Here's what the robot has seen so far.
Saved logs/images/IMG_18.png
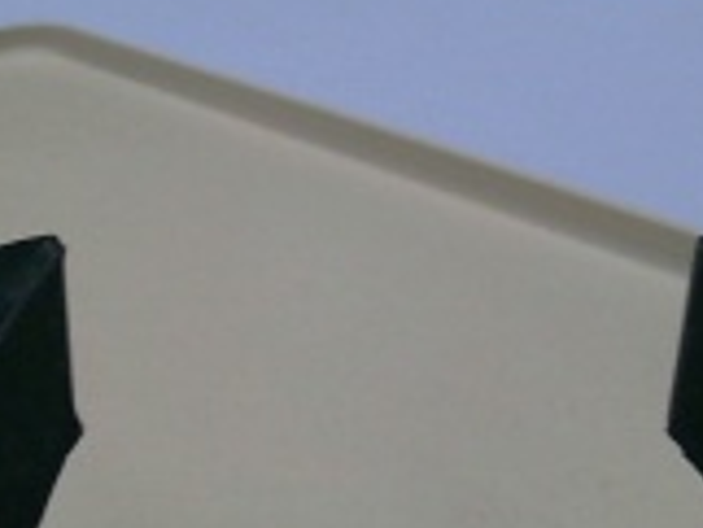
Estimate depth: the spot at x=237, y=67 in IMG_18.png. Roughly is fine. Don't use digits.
forty centimetres

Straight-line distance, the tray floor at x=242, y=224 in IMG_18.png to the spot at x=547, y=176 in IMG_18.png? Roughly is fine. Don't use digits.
ten centimetres

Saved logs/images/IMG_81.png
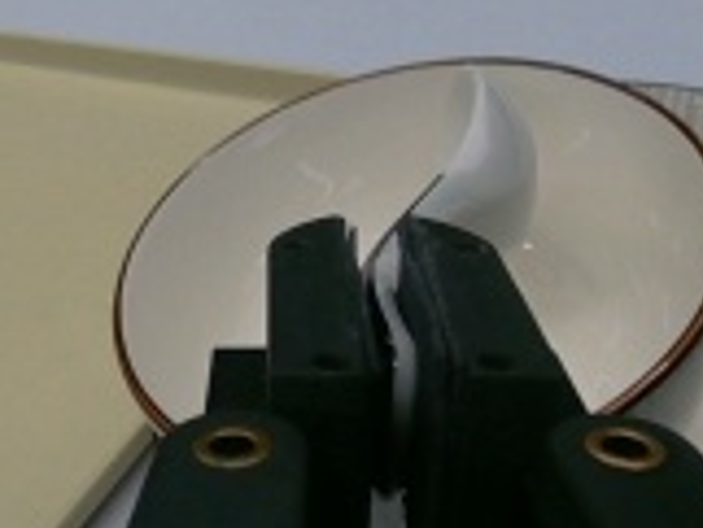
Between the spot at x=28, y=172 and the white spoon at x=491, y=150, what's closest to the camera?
the white spoon at x=491, y=150

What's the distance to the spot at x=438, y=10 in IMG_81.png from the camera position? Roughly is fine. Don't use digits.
thirty-nine centimetres

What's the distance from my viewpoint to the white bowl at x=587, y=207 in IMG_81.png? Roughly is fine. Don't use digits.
twenty centimetres

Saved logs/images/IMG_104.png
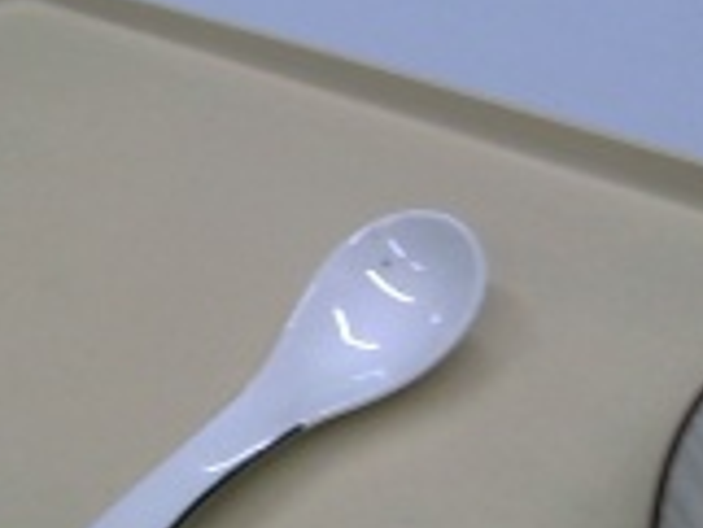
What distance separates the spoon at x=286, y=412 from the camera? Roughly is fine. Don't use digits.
twenty-three centimetres

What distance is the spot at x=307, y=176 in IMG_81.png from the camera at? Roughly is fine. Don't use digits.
twenty-two centimetres

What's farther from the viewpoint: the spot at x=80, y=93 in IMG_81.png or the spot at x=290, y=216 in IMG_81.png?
the spot at x=80, y=93 in IMG_81.png

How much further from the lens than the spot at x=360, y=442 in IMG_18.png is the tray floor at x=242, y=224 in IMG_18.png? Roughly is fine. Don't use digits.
seven centimetres

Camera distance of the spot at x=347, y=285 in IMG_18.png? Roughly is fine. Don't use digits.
twenty-seven centimetres

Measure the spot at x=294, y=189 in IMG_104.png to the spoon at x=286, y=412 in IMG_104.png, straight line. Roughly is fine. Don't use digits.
ten centimetres

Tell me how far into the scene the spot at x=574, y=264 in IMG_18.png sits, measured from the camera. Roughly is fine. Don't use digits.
twenty-eight centimetres

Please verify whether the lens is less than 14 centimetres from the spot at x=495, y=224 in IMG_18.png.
no

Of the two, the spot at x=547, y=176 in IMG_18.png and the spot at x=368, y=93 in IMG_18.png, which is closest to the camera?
the spot at x=547, y=176 in IMG_18.png

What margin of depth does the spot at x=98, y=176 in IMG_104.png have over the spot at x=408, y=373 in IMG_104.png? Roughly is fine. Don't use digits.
nine centimetres

